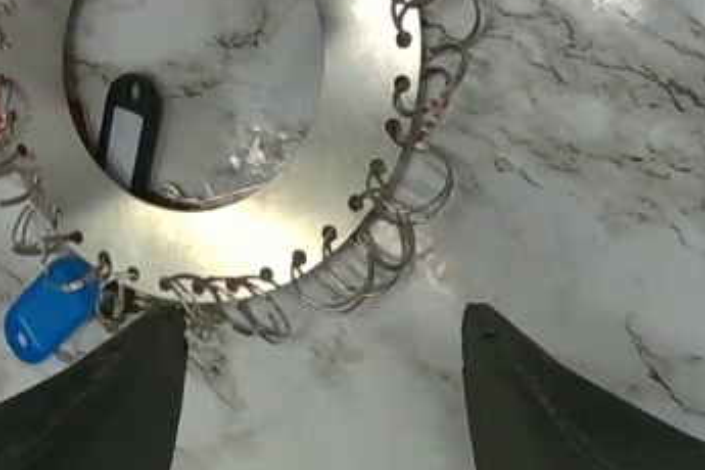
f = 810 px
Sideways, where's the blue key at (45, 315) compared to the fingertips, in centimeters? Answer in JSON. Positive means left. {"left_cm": 10}
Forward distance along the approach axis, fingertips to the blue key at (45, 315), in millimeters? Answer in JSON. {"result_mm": 66}
